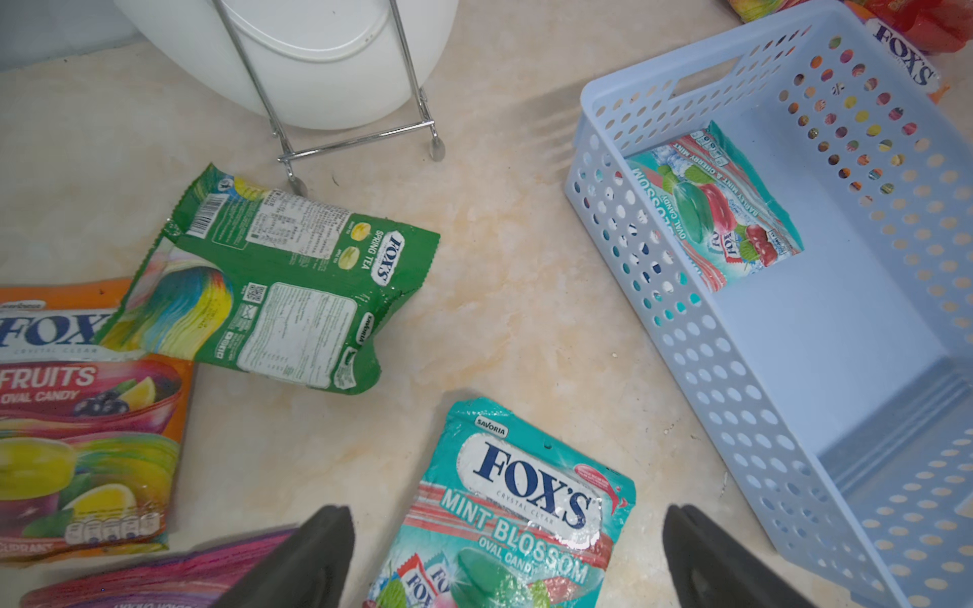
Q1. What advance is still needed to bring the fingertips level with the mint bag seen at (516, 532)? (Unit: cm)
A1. around 6.9 cm

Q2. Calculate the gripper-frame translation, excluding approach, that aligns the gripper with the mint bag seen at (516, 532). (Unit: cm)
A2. 1.1 cm to the right, 11.2 cm down

